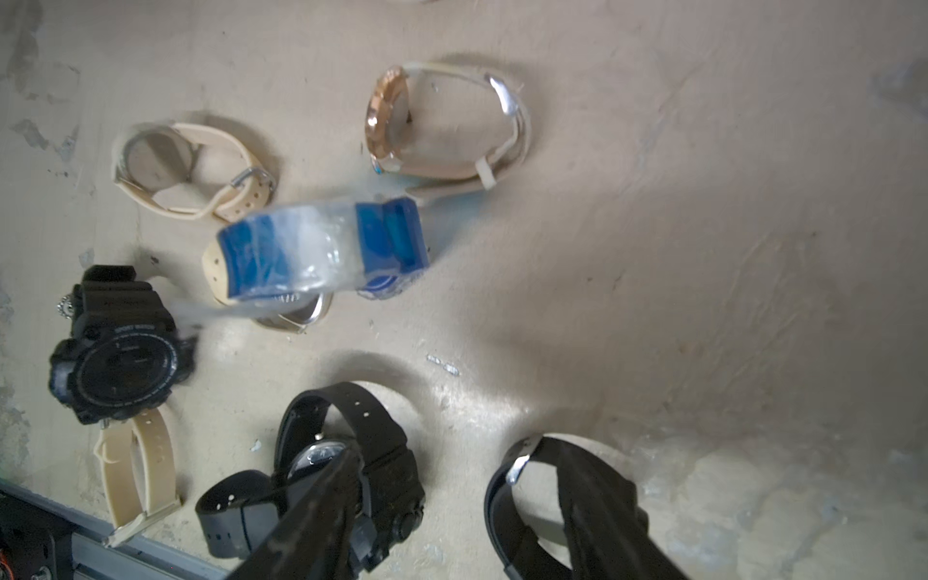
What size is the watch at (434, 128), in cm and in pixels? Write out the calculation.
Physical size: about 6.2 cm
Endpoints: (367, 143), (526, 109)
Size in pixels = sqrt((526 - 367)^2 + (143 - 109)^2) = 163 px
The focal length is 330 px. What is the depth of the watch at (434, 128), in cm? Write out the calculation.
Distance = focal length * physical size / size in pixels = 330 * 6.2 / 163 = 12.6 cm
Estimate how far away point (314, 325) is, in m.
0.175
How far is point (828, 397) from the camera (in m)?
0.117
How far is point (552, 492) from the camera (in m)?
0.146
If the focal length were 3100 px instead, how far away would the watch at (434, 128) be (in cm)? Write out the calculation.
Distance = focal length * physical size / size in pixels = 3100 * 6.2 / 163 = 117.9 cm
